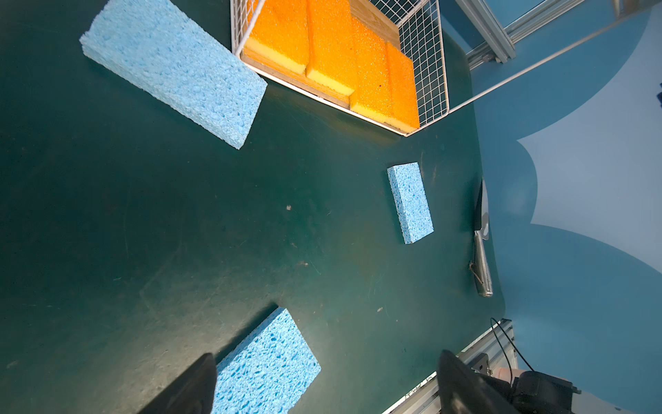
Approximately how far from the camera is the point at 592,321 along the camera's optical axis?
20.65 inches

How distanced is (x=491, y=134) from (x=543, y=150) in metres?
0.124

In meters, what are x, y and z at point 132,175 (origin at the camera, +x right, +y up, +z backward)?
(-0.147, 0.032, -0.176)

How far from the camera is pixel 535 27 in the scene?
57.0 cm

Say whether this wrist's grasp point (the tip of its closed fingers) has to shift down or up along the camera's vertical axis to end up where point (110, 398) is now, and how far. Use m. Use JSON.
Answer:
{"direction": "down", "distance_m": 0.061}

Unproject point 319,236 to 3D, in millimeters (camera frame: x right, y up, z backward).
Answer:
(-10, -17, -275)

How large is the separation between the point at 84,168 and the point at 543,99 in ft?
2.786

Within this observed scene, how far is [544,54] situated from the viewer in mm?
567

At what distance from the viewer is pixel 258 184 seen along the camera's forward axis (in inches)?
9.28

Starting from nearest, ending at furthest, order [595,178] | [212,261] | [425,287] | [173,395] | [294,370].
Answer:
1. [173,395]
2. [212,261]
3. [294,370]
4. [425,287]
5. [595,178]

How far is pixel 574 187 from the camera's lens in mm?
539

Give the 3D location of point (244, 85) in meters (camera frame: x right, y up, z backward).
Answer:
(-0.079, 0.120, -0.221)

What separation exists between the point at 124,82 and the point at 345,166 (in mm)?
229

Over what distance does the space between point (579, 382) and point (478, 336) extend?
28.8cm

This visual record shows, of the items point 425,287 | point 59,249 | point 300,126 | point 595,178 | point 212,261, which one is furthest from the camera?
point 595,178

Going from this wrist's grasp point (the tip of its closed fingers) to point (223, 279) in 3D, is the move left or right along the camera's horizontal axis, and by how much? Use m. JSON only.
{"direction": "left", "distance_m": 0.093}

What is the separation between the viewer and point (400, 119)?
1.150 ft

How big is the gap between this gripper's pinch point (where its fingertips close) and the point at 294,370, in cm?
15.6

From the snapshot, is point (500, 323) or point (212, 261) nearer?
point (212, 261)

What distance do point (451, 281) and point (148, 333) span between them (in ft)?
1.564

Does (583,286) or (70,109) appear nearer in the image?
(70,109)

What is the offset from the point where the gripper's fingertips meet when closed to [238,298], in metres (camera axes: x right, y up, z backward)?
(-0.082, -0.016, -0.118)

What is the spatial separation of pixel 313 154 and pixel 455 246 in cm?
37.2

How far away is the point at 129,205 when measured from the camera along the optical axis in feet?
0.566

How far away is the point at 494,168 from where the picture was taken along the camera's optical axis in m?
0.646

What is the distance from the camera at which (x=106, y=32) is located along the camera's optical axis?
0.165 m

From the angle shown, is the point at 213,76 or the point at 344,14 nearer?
the point at 213,76
